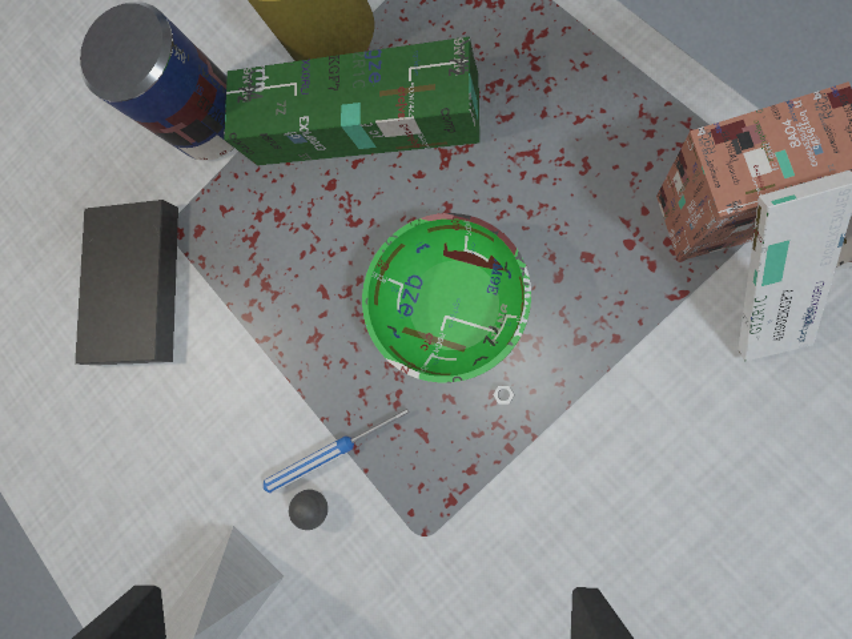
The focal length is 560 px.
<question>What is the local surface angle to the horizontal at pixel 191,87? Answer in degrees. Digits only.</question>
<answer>90</answer>
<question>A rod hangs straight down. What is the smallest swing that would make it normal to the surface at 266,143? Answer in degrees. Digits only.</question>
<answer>90</answer>
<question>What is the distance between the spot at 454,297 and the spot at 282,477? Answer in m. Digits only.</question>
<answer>0.187</answer>
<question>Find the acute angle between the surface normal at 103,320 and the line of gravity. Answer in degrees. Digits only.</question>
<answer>0</answer>
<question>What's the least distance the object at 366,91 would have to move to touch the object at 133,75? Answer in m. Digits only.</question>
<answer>0.008</answer>
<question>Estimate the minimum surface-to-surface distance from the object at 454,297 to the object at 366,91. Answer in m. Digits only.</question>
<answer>0.068</answer>
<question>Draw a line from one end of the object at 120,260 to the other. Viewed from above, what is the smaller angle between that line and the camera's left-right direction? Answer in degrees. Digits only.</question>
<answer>89</answer>
